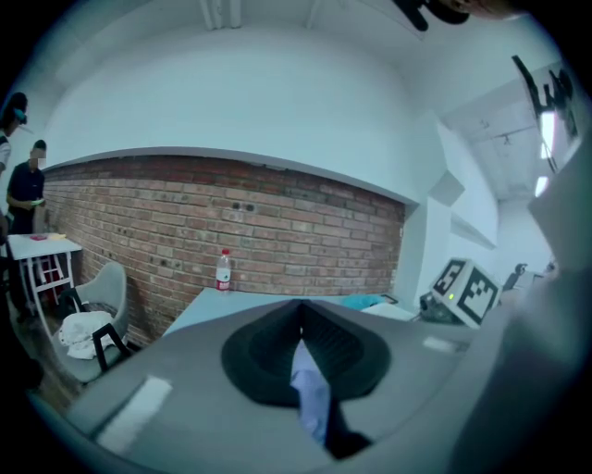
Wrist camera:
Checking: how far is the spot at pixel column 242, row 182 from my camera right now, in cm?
Looks like 66.6 centimeters.
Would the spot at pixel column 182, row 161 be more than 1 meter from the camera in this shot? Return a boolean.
False
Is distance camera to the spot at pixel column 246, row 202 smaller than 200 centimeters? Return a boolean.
True
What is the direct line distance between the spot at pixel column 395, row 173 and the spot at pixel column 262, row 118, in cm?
Around 80.6 centimeters.
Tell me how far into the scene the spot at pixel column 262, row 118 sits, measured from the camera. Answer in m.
Approximately 0.541 meters.
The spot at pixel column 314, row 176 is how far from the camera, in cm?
74.6 centimeters, roughly.
